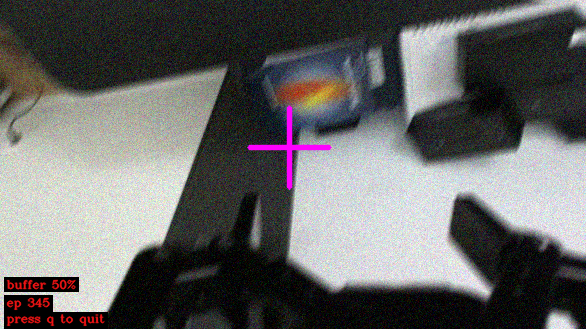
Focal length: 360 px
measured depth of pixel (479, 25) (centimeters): 70.2
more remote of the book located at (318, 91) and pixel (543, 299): book located at (318, 91)
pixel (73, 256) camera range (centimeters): 93.0
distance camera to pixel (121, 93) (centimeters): 145.8
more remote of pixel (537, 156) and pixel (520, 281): pixel (537, 156)
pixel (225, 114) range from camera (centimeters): 117.4
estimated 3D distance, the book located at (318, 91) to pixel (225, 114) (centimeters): 42.2
